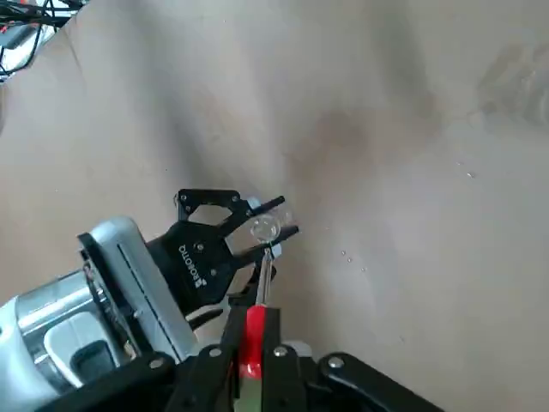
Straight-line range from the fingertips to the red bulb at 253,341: 0.026 metres.
